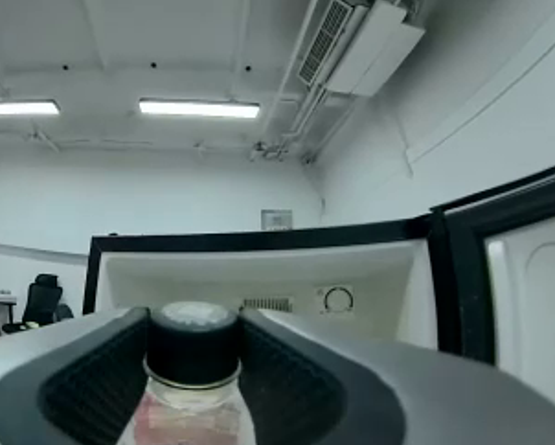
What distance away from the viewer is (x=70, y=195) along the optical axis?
3324mm

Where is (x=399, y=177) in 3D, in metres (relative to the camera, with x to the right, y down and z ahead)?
(1.247, -0.419, 2.835)

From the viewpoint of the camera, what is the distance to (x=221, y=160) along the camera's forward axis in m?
4.11

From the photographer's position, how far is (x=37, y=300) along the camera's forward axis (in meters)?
2.71

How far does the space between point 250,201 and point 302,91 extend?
173.6 cm

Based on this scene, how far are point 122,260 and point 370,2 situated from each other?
2.48 meters

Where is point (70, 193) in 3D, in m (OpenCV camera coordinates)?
(-3.003, -0.325, 3.328)

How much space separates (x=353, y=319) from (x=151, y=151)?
13.356 ft

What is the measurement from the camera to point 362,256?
29.4 centimetres

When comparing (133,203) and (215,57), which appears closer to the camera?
(215,57)

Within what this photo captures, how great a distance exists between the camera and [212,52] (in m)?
2.52

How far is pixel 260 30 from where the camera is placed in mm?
2364

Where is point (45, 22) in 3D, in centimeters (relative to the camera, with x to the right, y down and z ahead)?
(-217.7, -192.1, 161.6)

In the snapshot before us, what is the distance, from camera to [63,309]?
2.93 m

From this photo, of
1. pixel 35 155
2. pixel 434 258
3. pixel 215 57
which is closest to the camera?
pixel 434 258

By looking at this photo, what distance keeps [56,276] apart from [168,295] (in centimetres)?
377.4

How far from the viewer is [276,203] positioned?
4.26 metres

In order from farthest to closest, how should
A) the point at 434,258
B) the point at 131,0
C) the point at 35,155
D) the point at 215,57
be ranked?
the point at 35,155 → the point at 215,57 → the point at 131,0 → the point at 434,258

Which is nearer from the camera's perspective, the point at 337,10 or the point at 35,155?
the point at 337,10

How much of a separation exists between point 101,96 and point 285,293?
11.643ft

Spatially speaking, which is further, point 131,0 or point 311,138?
point 311,138

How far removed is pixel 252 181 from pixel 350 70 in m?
2.28

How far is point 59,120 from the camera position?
2.95 meters
